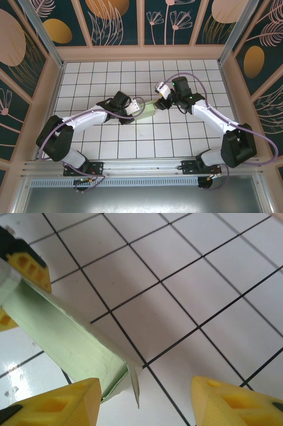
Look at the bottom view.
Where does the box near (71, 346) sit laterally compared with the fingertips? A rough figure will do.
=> Close to 6 centimetres to the left.
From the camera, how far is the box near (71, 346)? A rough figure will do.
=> Its depth is about 15 centimetres.
